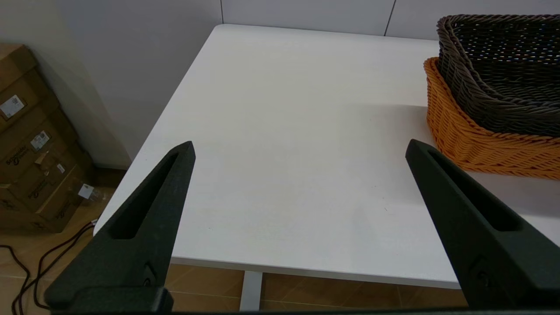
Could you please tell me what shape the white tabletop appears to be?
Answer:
Rectangular
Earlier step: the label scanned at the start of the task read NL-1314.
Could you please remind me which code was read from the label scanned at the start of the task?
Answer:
The label scanned at the start of the task read NL-1314.
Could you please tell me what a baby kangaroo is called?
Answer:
A joey
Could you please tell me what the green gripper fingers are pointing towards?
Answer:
The gripper fingers are black, not green, and they point towards the white table.
What's the range from the camera to the dark basket at pixel (x=494, y=100)?
Answer:
about 31.0 cm
Find the depth of the spot at pixel (x=21, y=56).
Answer:
about 77.7 cm
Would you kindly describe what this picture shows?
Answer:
Two black gripper fingers reach over a mostly empty white table with a dark woven basket stacked in an orange one at the right, while cardboard boxes and cables sit on the floor at the left.
Do you think the orange basket at pixel (x=463, y=140) or the spot at pixel (x=228, y=99) is closer to the camera?
Answer:
the orange basket at pixel (x=463, y=140)
